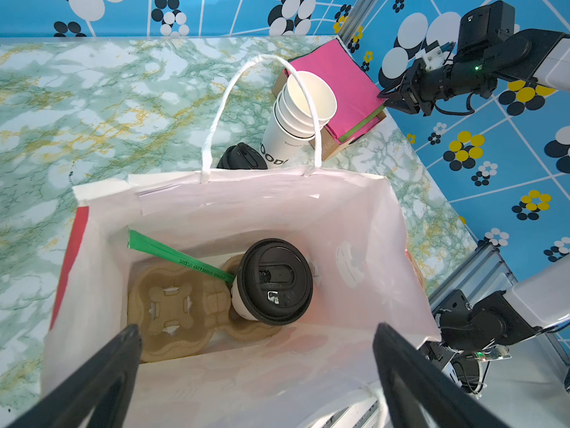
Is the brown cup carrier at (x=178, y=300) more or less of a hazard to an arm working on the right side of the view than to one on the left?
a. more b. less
b
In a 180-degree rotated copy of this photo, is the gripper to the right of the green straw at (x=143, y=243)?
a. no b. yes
a
